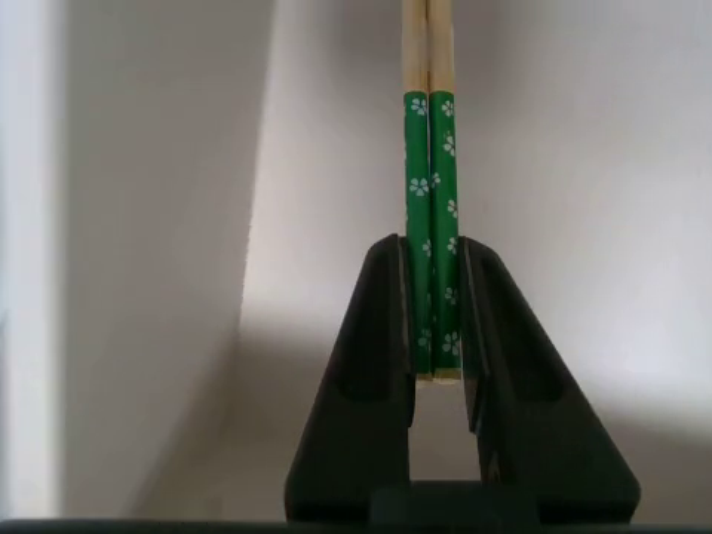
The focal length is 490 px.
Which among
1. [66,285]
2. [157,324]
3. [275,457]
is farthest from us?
[275,457]

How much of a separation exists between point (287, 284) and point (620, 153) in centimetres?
19.0

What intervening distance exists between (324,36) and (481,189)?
0.11m

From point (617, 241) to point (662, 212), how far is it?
0.03m

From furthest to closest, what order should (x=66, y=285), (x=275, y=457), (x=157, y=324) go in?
(x=275, y=457), (x=157, y=324), (x=66, y=285)

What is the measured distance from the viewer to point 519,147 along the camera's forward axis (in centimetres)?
24.3

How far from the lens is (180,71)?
0.18m

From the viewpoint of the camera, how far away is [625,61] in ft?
0.74

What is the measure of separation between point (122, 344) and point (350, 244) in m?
0.12

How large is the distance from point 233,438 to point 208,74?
20.0 cm

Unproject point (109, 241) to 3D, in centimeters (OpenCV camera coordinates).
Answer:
(-7.9, -0.8, 16.2)

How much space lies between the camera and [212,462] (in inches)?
10.59

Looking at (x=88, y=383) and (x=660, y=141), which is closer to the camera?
(x=88, y=383)

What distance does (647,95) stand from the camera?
8.99 inches

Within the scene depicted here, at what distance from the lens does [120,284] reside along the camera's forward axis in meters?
0.17

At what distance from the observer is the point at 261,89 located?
0.25 m

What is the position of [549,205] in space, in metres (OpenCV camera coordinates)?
(0.102, -0.032, 0.247)

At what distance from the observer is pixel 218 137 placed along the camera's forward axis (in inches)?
8.52

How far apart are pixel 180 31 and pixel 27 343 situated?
11.2 centimetres

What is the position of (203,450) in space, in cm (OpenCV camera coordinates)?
(-8.2, 10.0, 27.1)

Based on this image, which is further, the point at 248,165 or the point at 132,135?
the point at 248,165

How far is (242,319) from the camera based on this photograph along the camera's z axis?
287mm

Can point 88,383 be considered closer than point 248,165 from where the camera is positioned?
Yes
